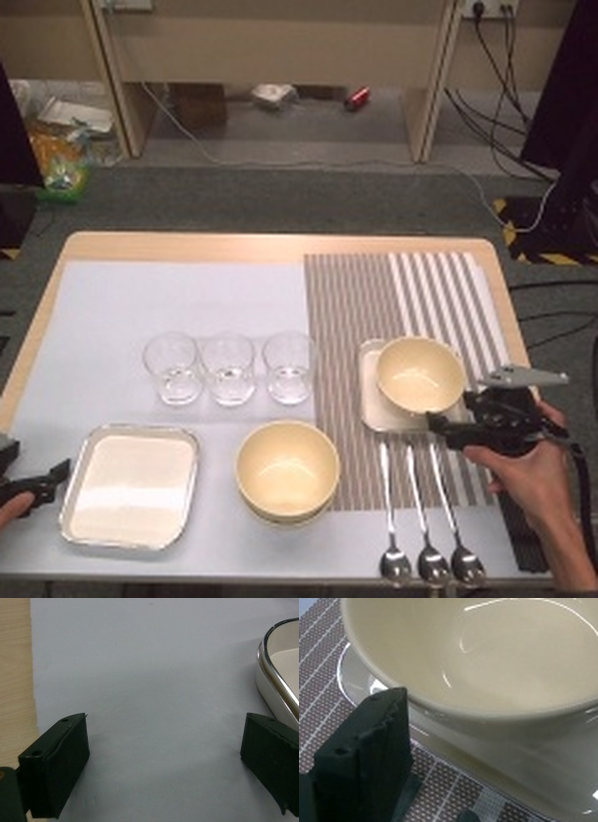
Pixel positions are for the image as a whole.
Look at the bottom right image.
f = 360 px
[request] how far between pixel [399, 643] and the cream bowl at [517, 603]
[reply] Roughly 2.6 inches.
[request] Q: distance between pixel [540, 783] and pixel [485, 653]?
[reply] Roughly 2.5 inches in a straight line.
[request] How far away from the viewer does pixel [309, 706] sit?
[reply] The depth is 7.7 inches.
